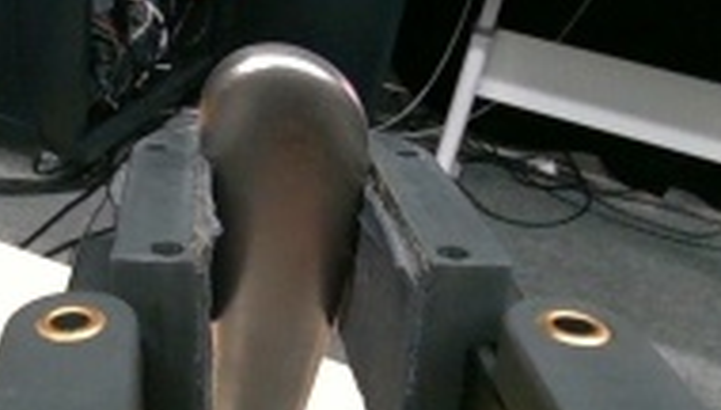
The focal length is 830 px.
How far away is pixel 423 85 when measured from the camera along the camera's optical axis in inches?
77.56

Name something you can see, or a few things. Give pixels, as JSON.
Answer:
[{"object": "metal utensil", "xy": [267, 286]}]

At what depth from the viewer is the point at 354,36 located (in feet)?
5.17

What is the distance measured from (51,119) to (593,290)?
1085mm

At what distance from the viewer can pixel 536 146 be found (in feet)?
6.86

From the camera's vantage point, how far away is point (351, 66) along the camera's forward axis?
1.60 m

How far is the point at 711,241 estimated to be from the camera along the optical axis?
1.93 meters

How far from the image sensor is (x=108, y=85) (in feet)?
5.27

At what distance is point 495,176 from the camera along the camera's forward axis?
1.99 m

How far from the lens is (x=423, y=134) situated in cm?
195.9

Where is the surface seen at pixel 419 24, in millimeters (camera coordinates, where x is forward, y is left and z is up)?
(1921, -127, 412)

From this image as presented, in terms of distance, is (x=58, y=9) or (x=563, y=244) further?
(x=563, y=244)

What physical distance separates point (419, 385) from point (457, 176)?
71.95 inches

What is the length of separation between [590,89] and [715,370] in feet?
1.80

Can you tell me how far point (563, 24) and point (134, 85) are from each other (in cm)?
90.6

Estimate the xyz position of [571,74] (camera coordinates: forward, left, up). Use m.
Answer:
(1.686, -0.397, 0.255)
